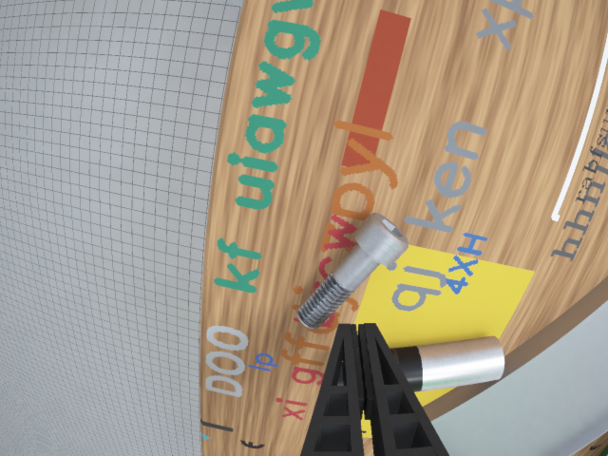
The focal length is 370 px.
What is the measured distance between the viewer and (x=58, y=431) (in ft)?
4.404

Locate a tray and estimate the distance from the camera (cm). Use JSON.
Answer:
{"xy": [582, 365], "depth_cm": 13.6}

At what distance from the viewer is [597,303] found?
115 millimetres

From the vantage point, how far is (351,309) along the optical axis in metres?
0.130

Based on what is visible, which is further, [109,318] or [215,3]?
[109,318]

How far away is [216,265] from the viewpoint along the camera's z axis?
0.414 ft

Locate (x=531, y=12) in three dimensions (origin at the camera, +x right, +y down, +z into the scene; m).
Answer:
(0.069, -0.067, 0.084)

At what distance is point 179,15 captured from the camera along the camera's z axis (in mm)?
639

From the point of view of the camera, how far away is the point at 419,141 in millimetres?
104

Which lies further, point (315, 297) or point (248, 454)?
point (248, 454)

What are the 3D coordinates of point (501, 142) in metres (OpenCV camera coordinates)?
(0.062, -0.027, 0.102)

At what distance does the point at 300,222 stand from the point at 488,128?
6.7 cm

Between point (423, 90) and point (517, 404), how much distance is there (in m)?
0.156

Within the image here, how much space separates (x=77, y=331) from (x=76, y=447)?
969 mm

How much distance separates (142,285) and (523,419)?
3.084 feet

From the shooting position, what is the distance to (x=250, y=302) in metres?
0.131

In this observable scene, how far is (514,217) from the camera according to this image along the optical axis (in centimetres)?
11.1

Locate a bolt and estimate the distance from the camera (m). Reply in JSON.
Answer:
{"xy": [354, 268], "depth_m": 0.109}

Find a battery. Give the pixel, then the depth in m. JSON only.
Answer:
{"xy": [449, 363], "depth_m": 0.120}
